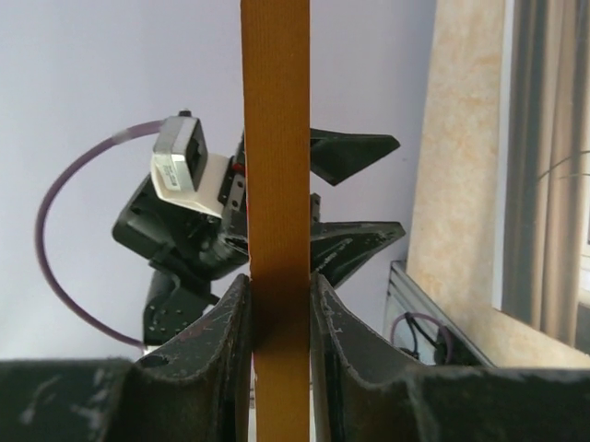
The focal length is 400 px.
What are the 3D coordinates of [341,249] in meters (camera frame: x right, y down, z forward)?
(0.033, 0.020, 0.283)

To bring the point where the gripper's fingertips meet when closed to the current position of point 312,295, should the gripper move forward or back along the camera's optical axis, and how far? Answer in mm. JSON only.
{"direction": "back", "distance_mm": 31}

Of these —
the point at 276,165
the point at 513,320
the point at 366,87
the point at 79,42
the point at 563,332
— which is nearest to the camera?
the point at 276,165

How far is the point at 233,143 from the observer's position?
2.229 feet

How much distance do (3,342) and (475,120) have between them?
0.890m

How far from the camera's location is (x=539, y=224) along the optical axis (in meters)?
0.428

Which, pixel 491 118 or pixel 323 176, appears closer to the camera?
pixel 323 176

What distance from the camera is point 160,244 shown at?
35.6 cm

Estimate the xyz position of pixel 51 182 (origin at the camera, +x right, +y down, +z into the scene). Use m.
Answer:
(-0.405, -0.063, 0.659)

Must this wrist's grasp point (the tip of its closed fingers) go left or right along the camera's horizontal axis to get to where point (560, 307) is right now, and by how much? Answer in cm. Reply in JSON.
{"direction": "right", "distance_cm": 27.6}

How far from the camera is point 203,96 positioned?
0.650 metres

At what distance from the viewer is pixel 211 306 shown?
37.5 centimetres

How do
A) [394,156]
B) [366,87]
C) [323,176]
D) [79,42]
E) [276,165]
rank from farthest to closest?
[394,156] > [366,87] > [79,42] > [323,176] > [276,165]

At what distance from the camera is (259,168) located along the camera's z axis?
112 millimetres

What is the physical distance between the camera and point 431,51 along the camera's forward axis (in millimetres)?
637

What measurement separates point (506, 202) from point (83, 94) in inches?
24.79

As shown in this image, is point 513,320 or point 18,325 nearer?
point 513,320

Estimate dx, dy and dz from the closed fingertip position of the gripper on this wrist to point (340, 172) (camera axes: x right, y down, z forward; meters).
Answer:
(0.044, -0.065, 0.209)

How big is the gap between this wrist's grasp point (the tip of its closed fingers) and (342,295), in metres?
0.709

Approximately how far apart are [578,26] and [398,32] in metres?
0.337

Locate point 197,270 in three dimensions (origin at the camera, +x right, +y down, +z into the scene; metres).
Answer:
(-0.091, 0.046, 0.373)

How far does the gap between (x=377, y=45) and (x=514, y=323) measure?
1.566 feet

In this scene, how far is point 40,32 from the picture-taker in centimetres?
58.6

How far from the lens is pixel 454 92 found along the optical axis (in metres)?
0.578

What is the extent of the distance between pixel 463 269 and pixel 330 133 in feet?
1.161

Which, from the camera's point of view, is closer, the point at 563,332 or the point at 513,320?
the point at 563,332

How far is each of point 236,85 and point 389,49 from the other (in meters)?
0.265
